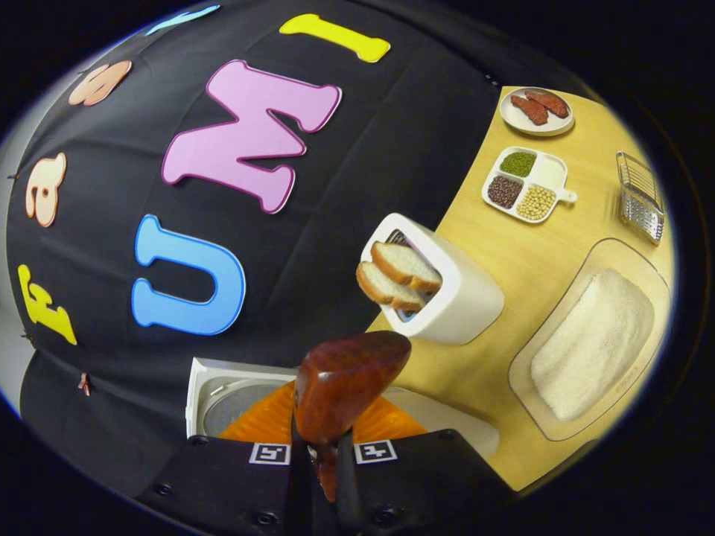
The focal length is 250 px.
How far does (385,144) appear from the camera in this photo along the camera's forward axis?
48.3cm

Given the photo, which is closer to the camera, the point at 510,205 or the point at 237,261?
the point at 510,205

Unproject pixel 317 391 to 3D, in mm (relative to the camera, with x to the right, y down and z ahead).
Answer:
(-11, 43, 64)

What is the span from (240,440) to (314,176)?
19.93 inches

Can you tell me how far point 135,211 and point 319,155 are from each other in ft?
1.44

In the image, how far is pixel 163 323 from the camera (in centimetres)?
43.6

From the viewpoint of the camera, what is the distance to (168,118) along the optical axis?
286 mm

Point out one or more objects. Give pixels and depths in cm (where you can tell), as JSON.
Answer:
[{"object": "holder", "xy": [436, 286], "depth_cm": 29.2}, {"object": "basket", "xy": [640, 197]}, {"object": "cooker lid", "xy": [228, 394], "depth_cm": 25.5}, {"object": "divided bean dish", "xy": [526, 193]}, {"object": "rice container", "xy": [592, 339]}, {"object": "plate", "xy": [520, 118]}]

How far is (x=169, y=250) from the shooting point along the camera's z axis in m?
0.41

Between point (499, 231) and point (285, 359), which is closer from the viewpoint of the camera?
point (499, 231)

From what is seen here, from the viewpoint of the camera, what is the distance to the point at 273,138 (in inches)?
15.81

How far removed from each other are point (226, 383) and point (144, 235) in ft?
1.35

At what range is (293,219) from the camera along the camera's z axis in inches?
19.37

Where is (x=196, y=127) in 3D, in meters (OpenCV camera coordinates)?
(-0.314, -0.341, 0.326)

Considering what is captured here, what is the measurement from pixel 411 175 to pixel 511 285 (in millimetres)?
367

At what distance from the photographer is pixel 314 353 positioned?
0.07m

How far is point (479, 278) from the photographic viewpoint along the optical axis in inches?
11.26
